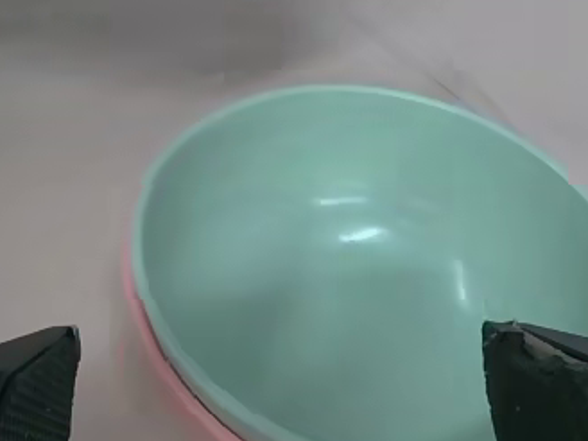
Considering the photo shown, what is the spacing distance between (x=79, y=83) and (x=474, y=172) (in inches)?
6.69

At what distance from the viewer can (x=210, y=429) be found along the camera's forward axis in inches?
6.66

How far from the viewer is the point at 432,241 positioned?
263 mm

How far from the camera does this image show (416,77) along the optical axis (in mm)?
395

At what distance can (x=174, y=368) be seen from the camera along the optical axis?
0.168m

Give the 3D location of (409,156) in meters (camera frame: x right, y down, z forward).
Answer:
(0.040, -0.022, 0.258)

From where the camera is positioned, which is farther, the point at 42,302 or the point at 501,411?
the point at 42,302

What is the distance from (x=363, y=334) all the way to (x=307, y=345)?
21mm

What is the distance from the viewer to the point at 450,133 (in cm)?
25.2

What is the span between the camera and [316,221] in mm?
257

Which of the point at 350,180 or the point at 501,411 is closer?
the point at 501,411

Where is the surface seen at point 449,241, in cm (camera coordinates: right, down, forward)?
(5.5, 0.8, 26.2)

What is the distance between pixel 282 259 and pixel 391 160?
0.174ft

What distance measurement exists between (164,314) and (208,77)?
158 millimetres

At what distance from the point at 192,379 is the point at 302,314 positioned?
0.256 ft

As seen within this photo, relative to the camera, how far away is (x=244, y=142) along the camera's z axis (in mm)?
236

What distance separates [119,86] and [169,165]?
0.390ft

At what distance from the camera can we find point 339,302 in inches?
9.63

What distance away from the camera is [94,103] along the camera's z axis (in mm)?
301

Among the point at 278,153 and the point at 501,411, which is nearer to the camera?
the point at 501,411

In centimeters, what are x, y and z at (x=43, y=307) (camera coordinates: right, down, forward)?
(-8.2, 2.8, 22.4)
